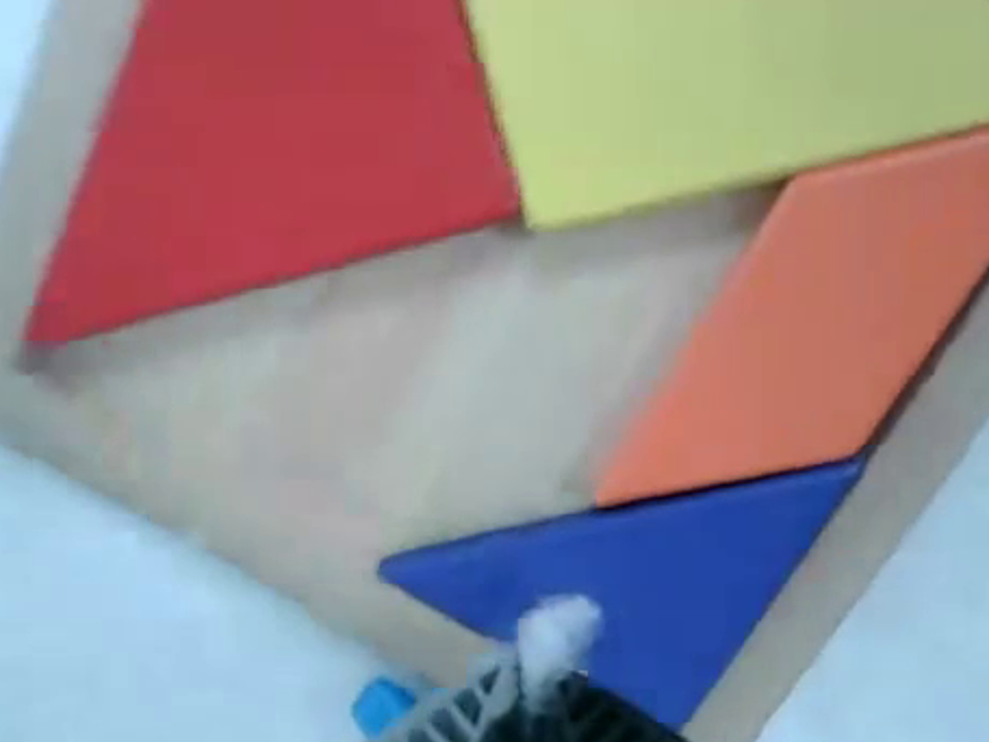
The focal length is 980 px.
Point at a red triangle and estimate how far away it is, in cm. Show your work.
Position in the image: (261, 148)
Endpoints: (81, 174), (479, 66)
Apparent span = sqrt((479 - 81)^2 + (174 - 66)^2) = 412 px
True span ≈ 5.3 cm
Distance from the camera = focal length * true span / apparent span = 980 * 5.3 / 412 = 12.6 cm
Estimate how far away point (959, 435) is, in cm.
12.6
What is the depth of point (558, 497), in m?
0.138
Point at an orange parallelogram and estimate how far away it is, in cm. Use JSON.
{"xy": [849, 317], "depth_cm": 12.1}
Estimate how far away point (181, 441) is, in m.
0.141
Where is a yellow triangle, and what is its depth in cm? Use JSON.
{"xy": [762, 83], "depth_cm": 11.6}
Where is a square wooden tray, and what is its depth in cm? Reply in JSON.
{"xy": [391, 404], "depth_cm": 13.6}
